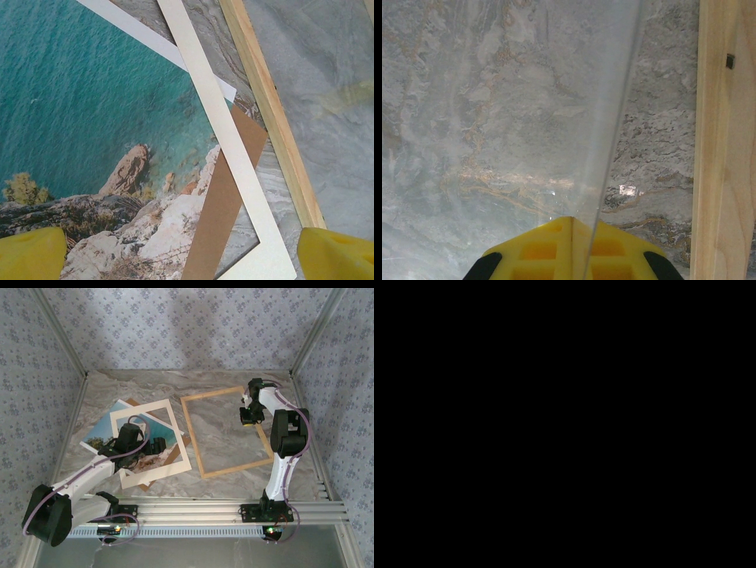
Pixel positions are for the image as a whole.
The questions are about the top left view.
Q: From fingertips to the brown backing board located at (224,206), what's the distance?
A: 4.6 inches
